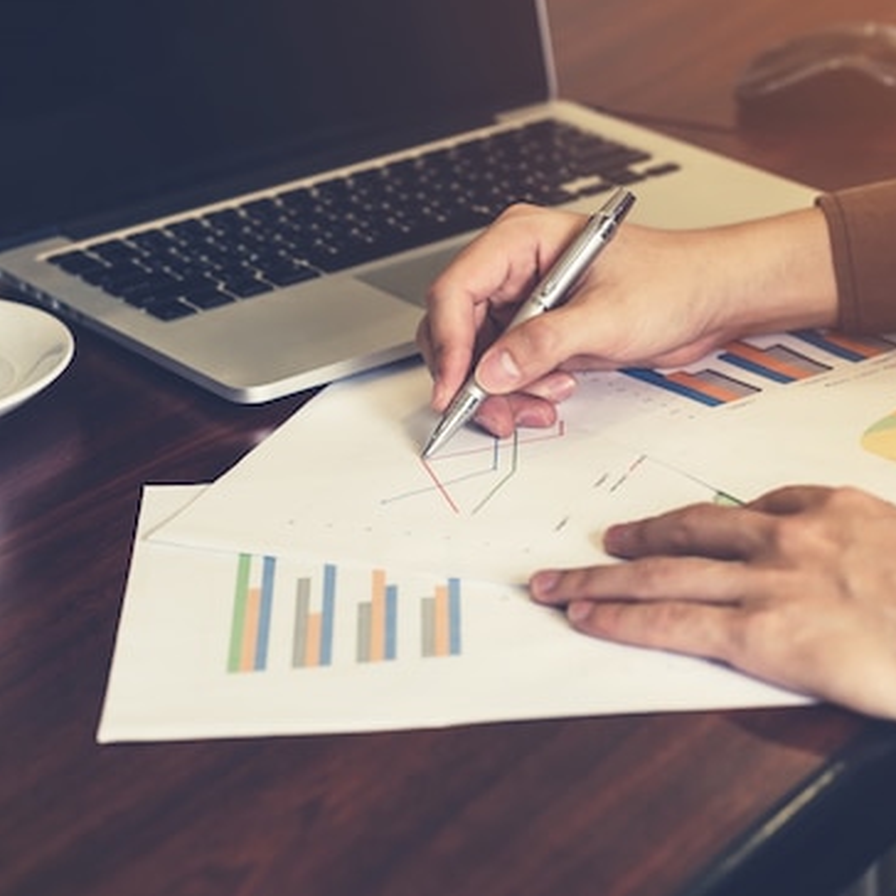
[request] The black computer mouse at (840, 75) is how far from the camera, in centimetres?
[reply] ~126 cm.
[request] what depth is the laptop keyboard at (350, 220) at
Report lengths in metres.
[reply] ~1.15 m.
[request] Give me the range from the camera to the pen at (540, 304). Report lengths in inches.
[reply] ~40 in.
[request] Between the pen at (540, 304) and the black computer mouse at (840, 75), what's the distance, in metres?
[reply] ~0.31 m.
